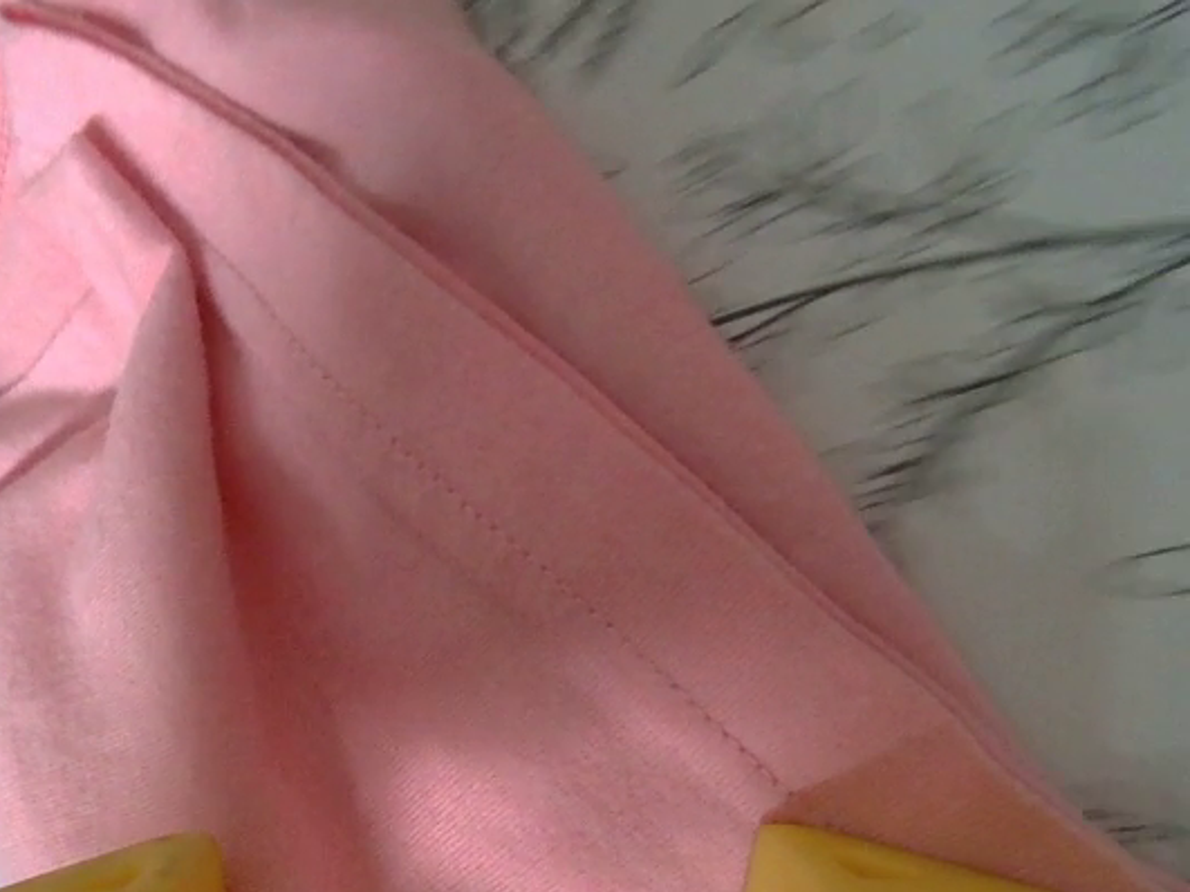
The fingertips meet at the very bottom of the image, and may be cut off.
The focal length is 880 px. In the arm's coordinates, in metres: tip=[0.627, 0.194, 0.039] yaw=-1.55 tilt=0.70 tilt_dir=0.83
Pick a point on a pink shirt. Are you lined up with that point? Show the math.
Pink shirt: at (285, 482)
Where the gripper would land, going straight down: (523, 850)
Gap right in the picture: about -0.034 m
Gap up in the picture: about 0.044 m
Picture right, in the arm's axes = (cos(yaw), sin(yaw)) = (cos(-1.55), sin(-1.55)) = (0.021, -1.000)
Picture up, in the arm's axes = (-sin(yaw), cos(yaw)) = (1.000, 0.021)
Move = gap right * picture right + gap up * picture up = -0.034 * (0.021, -1.000) + 0.044 * (1.000, 0.021) = (0.043, 0.035) m
New position = tip + move = (0.627, 0.194) + (0.043, 0.035) = (0.670, 0.229) m
Length of the move = sqrt(0.043^2 + 0.035^2) = 0.055 m
Lined up (within 0.02 m)? 0.055 >= 0.02, so no
